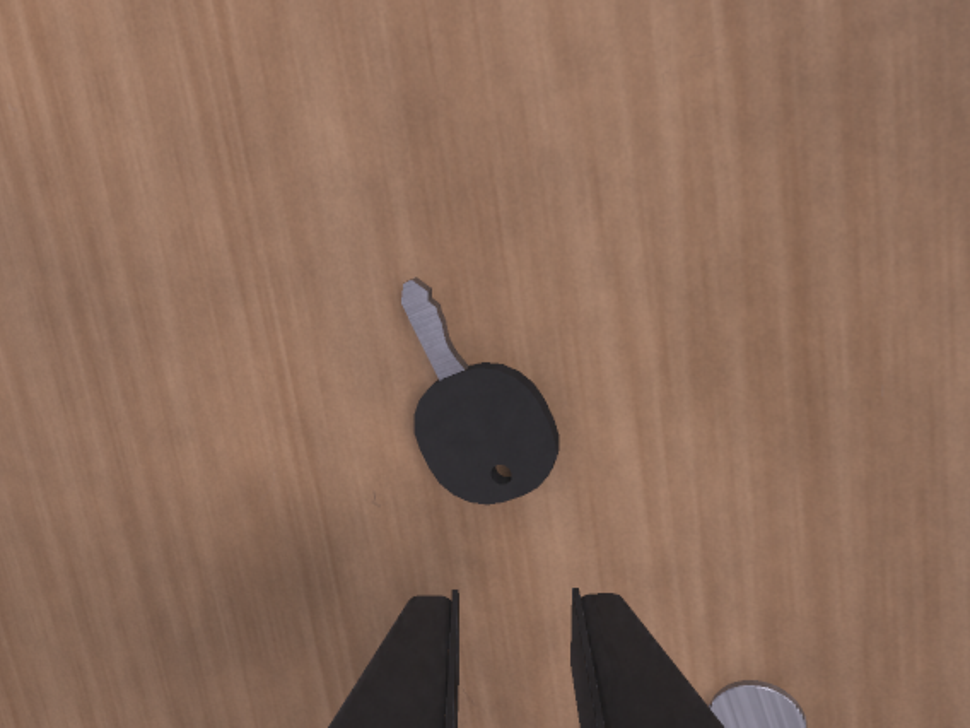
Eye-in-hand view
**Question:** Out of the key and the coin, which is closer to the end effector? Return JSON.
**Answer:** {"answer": "key"}

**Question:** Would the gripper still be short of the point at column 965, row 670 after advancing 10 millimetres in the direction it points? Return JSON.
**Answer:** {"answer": true}

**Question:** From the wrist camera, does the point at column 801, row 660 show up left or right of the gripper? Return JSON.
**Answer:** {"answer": "right"}

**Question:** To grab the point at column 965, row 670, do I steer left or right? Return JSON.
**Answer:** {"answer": "right"}

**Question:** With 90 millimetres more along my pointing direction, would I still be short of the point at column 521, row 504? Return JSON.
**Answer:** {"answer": false}

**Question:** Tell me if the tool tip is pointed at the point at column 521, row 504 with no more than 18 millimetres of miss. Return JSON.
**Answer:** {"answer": true}

